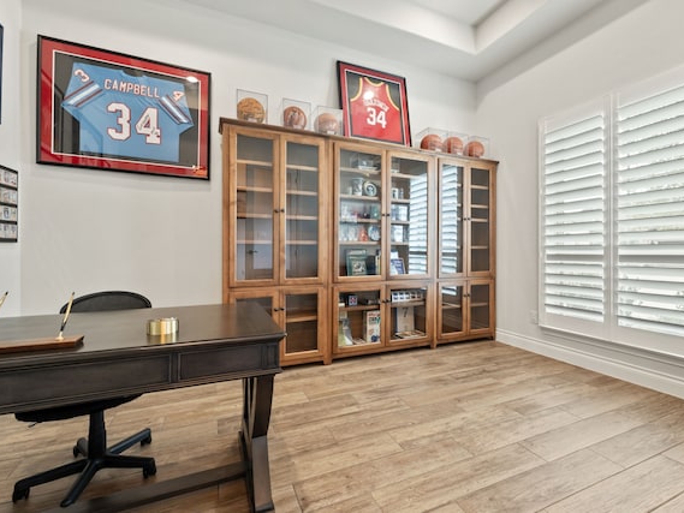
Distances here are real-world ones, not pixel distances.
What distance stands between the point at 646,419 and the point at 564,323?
3.62 ft

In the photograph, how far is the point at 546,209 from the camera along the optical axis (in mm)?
3144

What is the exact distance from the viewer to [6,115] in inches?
86.6

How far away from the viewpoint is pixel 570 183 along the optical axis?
2.91 meters

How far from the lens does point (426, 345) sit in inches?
134

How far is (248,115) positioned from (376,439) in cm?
256

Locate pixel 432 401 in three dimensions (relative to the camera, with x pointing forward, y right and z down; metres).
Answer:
(2.20, 0.60, 0.97)

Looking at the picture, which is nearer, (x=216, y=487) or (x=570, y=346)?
(x=216, y=487)

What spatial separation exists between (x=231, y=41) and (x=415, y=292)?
293 cm

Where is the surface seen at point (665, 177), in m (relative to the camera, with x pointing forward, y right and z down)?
(2.30, 2.27, -0.56)

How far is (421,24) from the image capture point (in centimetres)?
318

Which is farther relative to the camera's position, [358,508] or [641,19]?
[641,19]

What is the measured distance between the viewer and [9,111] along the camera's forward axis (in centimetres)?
223

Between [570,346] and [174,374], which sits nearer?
[174,374]

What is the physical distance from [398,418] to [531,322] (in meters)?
2.11

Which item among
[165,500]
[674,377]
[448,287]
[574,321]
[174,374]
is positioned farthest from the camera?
[448,287]

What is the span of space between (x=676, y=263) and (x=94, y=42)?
15.0ft

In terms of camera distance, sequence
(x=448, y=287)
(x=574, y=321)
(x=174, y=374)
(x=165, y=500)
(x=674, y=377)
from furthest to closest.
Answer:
(x=448, y=287) → (x=574, y=321) → (x=674, y=377) → (x=165, y=500) → (x=174, y=374)

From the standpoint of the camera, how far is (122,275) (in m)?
2.63

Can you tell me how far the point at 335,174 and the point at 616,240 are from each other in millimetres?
2335

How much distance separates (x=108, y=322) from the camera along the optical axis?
52.8 inches

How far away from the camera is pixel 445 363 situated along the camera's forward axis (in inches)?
116

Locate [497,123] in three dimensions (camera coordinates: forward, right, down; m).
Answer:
(3.74, 1.77, -1.52)
